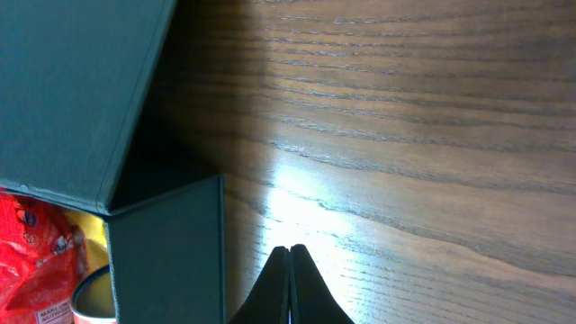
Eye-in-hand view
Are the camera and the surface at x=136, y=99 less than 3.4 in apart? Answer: No
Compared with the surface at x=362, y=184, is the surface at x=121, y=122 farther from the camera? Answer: No
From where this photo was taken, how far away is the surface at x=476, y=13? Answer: The distance between the camera and the surface at x=476, y=13 comes out to 4.9 in.
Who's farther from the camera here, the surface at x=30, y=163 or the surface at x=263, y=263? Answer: As for the surface at x=30, y=163 and the surface at x=263, y=263, the farther away is the surface at x=263, y=263.
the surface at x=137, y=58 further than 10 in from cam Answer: No
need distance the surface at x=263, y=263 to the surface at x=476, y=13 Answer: The surface at x=263, y=263 and the surface at x=476, y=13 are 6.9 in apart.
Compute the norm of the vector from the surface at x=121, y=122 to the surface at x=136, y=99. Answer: As the crow flies, the surface at x=121, y=122 to the surface at x=136, y=99 is 0.5 in.
